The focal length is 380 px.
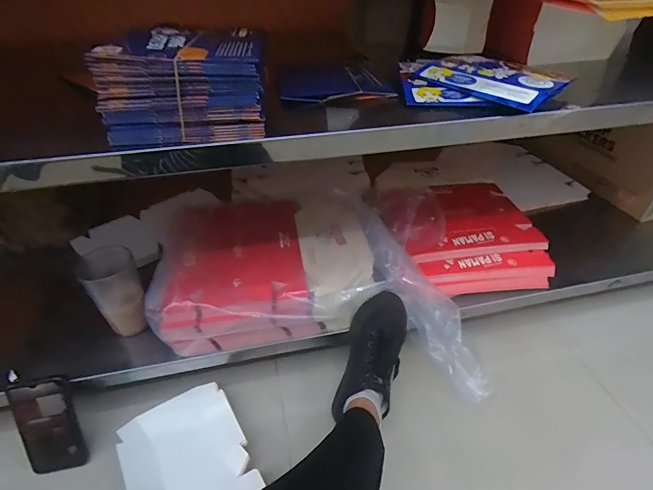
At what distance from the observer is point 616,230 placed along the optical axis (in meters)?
0.97

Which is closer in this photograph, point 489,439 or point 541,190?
point 489,439

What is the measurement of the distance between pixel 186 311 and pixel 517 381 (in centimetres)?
63.2

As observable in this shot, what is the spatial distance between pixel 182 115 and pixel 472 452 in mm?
684

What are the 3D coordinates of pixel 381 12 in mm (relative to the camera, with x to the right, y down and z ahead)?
(118, -496, 803)

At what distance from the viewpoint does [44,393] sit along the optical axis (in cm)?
59.4

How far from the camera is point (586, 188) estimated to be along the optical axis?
1047 mm

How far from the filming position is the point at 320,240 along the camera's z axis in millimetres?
746

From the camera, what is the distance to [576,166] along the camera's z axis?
3.503 feet

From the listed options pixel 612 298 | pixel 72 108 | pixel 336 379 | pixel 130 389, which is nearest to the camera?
pixel 72 108

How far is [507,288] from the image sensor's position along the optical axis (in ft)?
2.37

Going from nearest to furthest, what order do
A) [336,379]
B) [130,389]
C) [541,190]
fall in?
1. [130,389]
2. [336,379]
3. [541,190]

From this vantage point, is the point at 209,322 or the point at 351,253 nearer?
the point at 209,322

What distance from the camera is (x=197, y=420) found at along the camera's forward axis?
65.3cm

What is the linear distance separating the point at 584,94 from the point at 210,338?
824 millimetres

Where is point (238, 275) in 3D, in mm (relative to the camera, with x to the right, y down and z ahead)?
(-153, 52, 654)

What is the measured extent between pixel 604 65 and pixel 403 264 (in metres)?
0.53

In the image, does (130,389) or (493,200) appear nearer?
(130,389)

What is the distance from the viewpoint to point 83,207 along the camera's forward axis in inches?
40.62

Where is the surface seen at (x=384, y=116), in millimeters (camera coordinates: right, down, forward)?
(81, -179, 526)

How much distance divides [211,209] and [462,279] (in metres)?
0.58

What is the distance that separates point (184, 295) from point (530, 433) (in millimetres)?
632

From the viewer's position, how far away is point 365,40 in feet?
2.69
